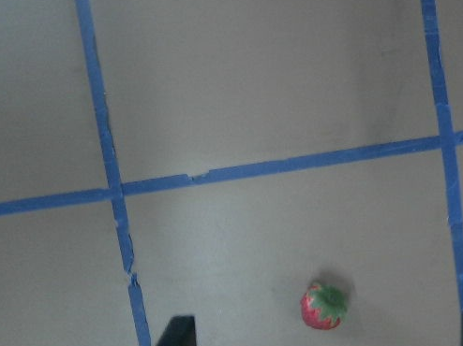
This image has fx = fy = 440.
<question>How wide is the small red strawberry, so I know how far to open the claw? Report lengths in meters. A rough figure will do. Tell me briefly.</question>
<answer>Roughly 0.03 m.</answer>
